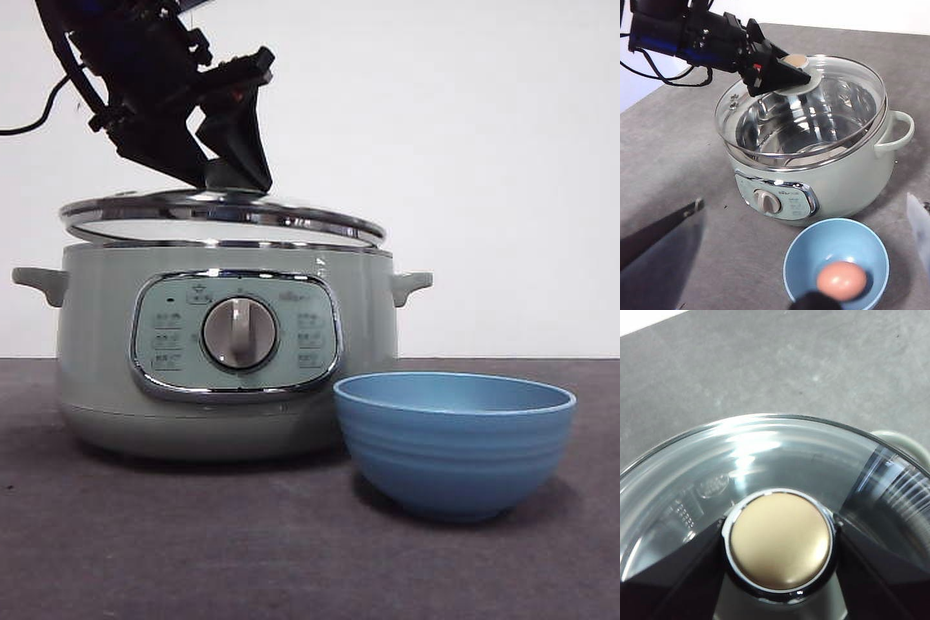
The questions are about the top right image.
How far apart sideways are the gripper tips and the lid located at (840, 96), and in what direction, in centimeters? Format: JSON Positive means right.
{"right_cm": 4.9}
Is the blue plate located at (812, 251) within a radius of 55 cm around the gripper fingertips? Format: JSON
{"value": true}
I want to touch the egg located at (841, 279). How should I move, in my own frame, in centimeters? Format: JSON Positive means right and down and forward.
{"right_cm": 3.6, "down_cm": 20.6, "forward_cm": 17.7}
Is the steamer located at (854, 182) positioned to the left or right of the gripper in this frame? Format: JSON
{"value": "right"}
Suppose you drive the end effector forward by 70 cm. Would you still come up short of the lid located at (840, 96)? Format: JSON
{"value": false}
